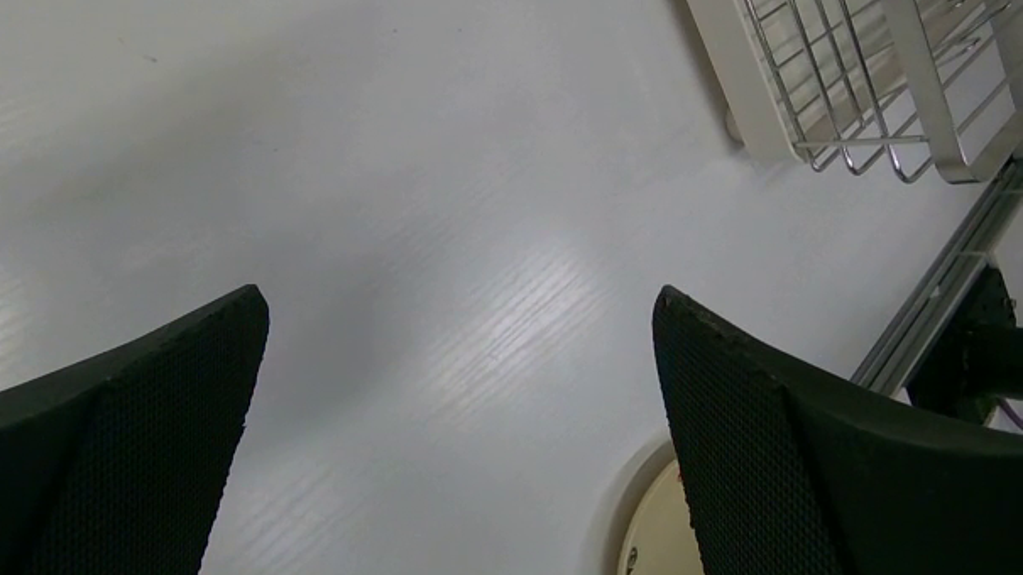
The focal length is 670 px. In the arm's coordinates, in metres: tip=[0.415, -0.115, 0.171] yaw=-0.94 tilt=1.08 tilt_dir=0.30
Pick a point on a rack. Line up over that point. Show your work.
Rack: pixel (908, 51)
Spot straight below the gripper: (279, 291)
Offset right in the image ≈ 0.257 m
Offset up in the image ≈ 0.114 m
Image right, in the arm's axes = (cos(yaw), sin(yaw)) = (cos(-0.94), sin(-0.94)) = (0.590, -0.808)
Image up, in the arm's axes = (-sin(yaw), cos(yaw)) = (0.808, 0.590)
Move = offset right · image right + offset up · image up = 0.257 · (0.590, -0.808) + 0.114 · (0.808, 0.590) = (0.244, -0.140) m
Target = tip + move = (0.415, -0.115) + (0.244, -0.140) = (0.659, -0.255) m
Length of the move = √(0.244² + (-0.140)²) = 0.281 m
Lined up before moving (within 0.02 m)? 0.281 ≥ 0.02, so no
